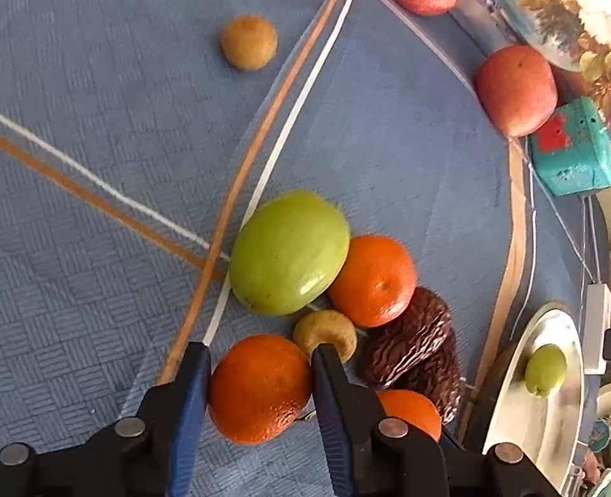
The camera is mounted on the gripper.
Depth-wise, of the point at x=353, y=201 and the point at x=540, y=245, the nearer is the point at x=353, y=201.
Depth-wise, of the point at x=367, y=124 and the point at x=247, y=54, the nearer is the point at x=247, y=54.
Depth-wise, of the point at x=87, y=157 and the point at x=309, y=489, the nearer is the point at x=87, y=157.
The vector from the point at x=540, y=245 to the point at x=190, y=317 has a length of 12.1 inches.
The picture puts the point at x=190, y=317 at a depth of 5.4 inches.
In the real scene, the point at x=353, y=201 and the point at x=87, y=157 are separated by 4.8 inches, point to point.
